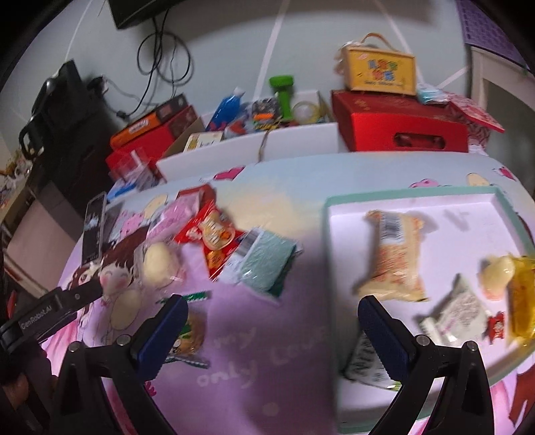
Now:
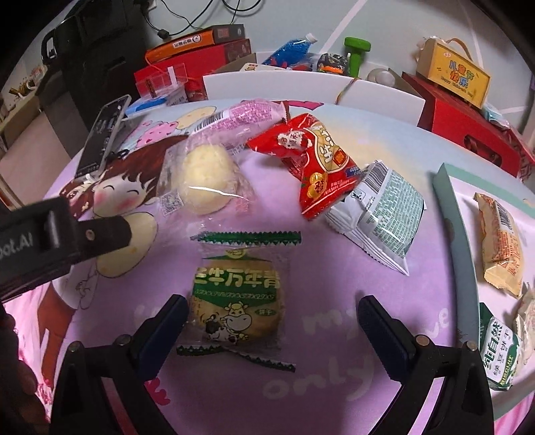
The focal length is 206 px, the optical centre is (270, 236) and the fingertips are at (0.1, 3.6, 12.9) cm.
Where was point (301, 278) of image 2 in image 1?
[213, 317]
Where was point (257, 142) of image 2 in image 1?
[179, 237]
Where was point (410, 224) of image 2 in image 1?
[271, 271]
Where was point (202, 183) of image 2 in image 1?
[153, 272]
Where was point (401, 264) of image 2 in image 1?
[271, 299]
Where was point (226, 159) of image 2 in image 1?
[164, 252]
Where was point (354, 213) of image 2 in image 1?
[232, 274]
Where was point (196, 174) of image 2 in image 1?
[149, 267]
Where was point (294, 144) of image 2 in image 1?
[194, 237]
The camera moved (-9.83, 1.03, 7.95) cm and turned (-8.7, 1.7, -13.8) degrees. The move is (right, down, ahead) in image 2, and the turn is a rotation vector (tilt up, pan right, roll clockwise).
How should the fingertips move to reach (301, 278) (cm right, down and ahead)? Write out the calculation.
Same point in image 1: (213, 317)
Lens distortion: too large to triangulate
Depth by eye ≈ 12.1 cm
Right of the camera = (x − centre x) × depth ÷ focal length = (301 − 270) × 12.1 ÷ 206 = 1.8 cm
Down from the camera = (y − centre y) × depth ÷ focal length = (278 − 236) × 12.1 ÷ 206 = 2.5 cm
From the fingertips = (right, down, depth) − fingertips = (1.8, 2.5, 12.1) − (0.1, 3.6, 12.9) = (1.7, -1.1, -0.8) cm
Between the fingers? maybe
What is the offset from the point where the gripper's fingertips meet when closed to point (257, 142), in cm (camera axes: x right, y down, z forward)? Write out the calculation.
Same point in image 1: (179, 237)
Lens distortion: too large to triangulate
Depth by eye ≈ 13.8 cm
Right of the camera ≈ -1.0 cm
Down from the camera ≈ -6.8 cm
From the fingertips = (right, down, depth) − fingertips = (-1.0, -6.8, 13.8) − (0.1, 3.6, 12.9) = (-1.1, -10.4, 0.9) cm
Between the fingers? no
